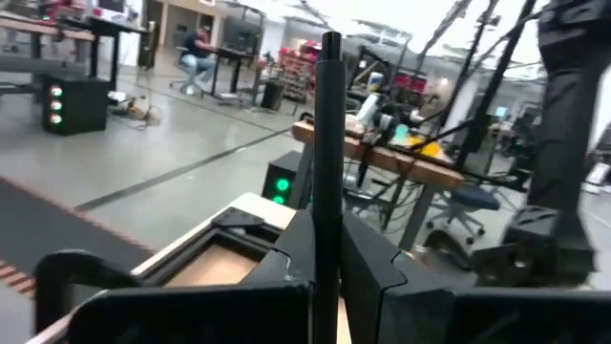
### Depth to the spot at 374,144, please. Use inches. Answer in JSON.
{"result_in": 53.0}

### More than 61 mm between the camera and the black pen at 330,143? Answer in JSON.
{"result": true}

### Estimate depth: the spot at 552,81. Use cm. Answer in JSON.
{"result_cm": 31.6}

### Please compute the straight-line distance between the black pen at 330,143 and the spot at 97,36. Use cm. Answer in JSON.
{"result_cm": 380.7}

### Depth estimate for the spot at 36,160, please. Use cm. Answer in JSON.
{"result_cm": 212.6}

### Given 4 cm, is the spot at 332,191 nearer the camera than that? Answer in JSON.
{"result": false}

